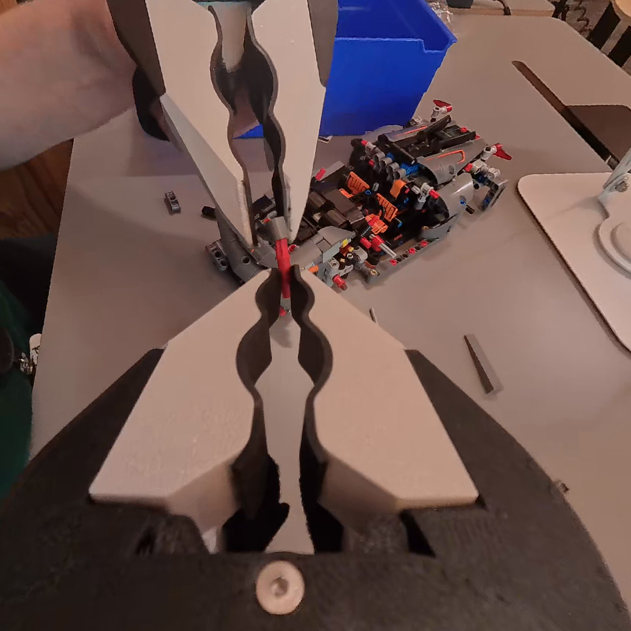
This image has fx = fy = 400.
the spot at pixel (546, 458) camera depth (inches) = 11.0
distance camera to the spot at pixel (105, 115) (inches) = 10.4
camera proximity the spot at pixel (102, 162) vs the spot at pixel (621, 392) = spot at pixel (621, 392)
closer to viewer the spot at pixel (125, 218) vs the spot at pixel (21, 190) = spot at pixel (125, 218)
